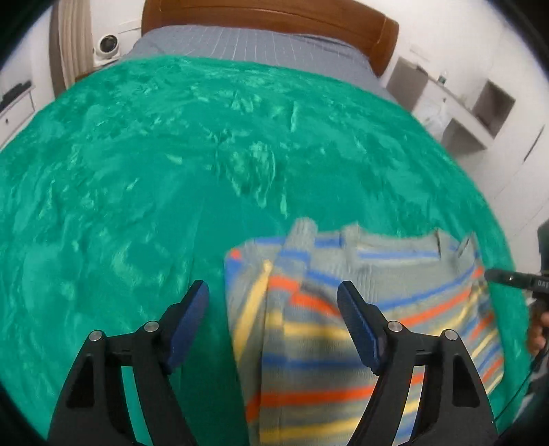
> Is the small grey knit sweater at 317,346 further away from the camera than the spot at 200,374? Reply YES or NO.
YES
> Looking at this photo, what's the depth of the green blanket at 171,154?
223 millimeters
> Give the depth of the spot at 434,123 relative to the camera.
1097 millimeters
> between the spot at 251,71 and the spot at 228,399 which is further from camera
the spot at 251,71
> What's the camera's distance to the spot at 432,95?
956 millimeters
